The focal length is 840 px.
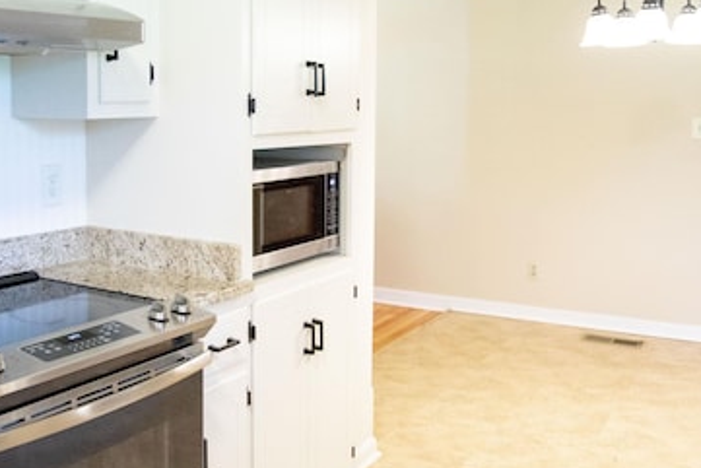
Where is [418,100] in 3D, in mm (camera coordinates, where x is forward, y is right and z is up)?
(5639, 456, 906)

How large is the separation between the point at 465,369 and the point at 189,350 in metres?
2.66

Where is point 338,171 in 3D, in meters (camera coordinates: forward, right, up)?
(2.97, -0.04, 0.22)

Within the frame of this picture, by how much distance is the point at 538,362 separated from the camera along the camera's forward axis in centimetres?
466

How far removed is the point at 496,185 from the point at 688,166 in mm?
1139

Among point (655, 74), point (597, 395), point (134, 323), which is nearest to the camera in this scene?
point (134, 323)

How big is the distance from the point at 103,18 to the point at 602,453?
263cm

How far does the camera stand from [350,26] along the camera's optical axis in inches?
113

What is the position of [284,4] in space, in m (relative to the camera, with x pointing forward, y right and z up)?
(2.48, -0.20, 0.69)

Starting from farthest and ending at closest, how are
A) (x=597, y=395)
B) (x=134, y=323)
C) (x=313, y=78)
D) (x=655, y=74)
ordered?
1. (x=655, y=74)
2. (x=597, y=395)
3. (x=313, y=78)
4. (x=134, y=323)

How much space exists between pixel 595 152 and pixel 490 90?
0.76m

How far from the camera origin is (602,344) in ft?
16.4

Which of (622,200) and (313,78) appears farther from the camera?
(622,200)

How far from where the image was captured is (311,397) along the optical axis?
2782mm

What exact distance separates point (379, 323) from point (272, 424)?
112 inches

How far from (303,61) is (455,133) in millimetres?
3080

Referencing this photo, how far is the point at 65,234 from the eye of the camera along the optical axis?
2.58 metres

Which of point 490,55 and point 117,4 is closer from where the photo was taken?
point 117,4

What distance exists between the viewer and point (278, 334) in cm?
257

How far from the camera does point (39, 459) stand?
1.72 m

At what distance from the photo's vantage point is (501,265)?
5546 mm

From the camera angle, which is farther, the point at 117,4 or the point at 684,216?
the point at 684,216

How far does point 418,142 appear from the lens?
5686 mm
